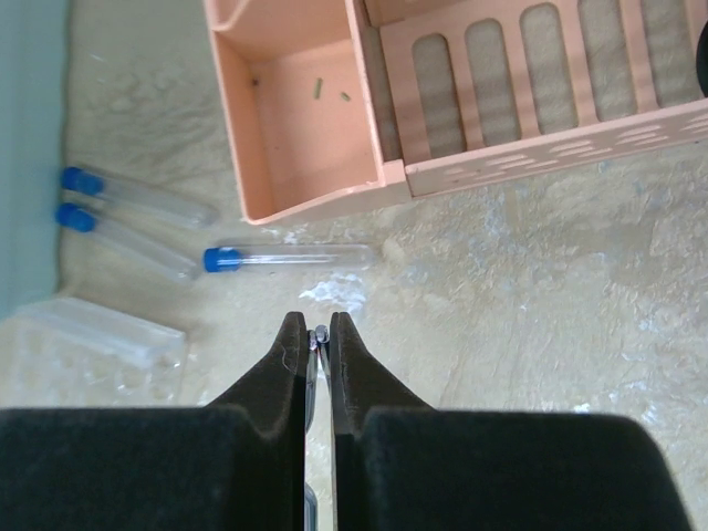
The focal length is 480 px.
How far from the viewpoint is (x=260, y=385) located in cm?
8.8

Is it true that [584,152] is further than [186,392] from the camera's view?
No

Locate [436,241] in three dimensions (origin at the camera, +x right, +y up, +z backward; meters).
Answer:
(0.039, 0.011, -0.231)

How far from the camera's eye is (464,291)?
23.0 cm

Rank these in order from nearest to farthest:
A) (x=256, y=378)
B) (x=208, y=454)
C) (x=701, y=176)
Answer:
(x=208, y=454) < (x=256, y=378) < (x=701, y=176)

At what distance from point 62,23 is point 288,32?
13.3cm

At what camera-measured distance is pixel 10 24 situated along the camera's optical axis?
0.206 meters

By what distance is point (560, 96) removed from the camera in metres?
0.217

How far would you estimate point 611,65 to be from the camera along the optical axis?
214mm

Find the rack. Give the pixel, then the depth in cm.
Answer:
[108, 333], 25.8 cm

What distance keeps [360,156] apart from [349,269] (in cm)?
5.5

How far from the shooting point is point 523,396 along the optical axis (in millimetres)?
229

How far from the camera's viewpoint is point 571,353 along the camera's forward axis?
0.225 metres

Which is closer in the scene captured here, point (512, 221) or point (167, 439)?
point (167, 439)

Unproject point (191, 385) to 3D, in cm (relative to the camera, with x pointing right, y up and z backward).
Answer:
(-8.8, -6.5, -25.3)

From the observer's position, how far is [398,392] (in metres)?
0.086

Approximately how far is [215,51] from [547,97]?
14.5 cm

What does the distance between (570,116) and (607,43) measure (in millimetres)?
34
